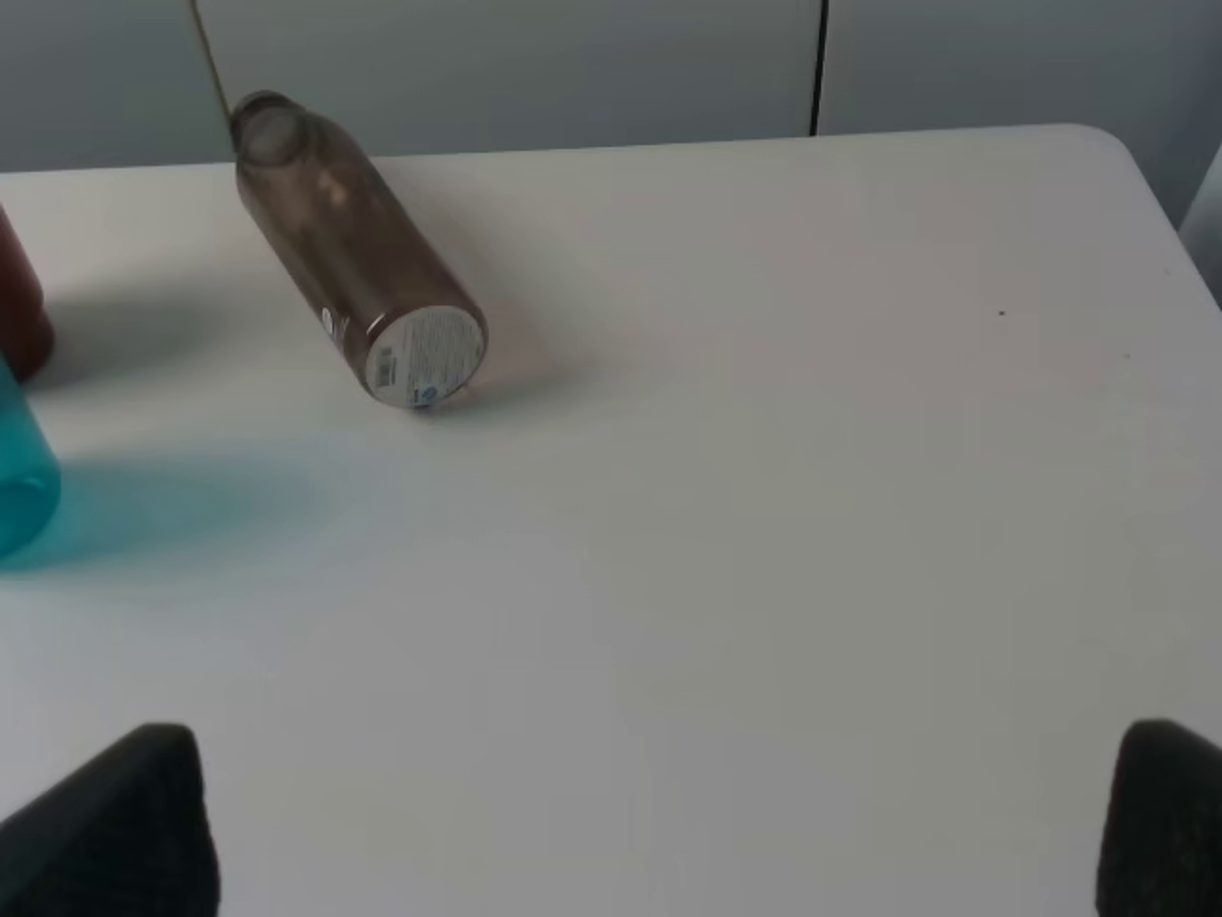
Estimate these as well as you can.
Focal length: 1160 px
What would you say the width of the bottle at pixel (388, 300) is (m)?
Approximately 0.057 meters.
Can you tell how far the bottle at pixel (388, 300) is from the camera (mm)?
Somewhere near 472 millimeters.
